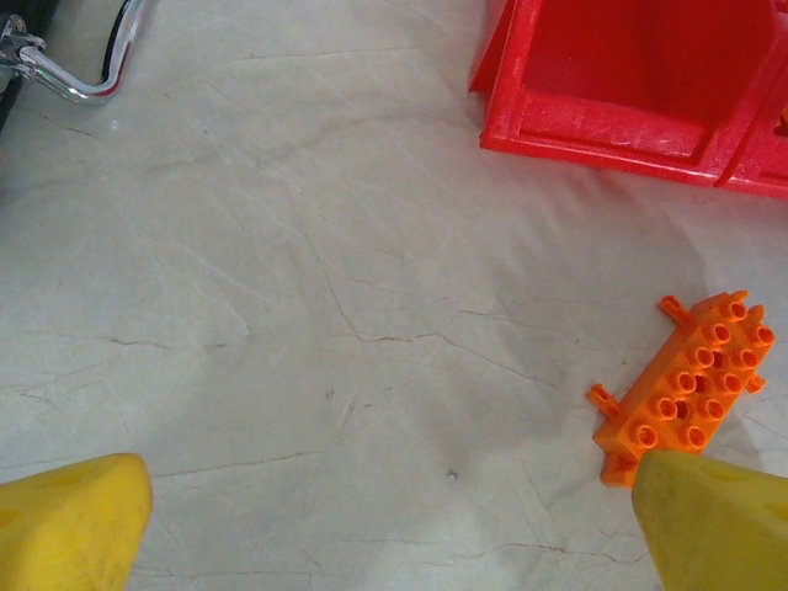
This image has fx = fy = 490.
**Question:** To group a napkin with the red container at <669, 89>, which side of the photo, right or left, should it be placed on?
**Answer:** right

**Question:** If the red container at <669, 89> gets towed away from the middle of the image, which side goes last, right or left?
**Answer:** left

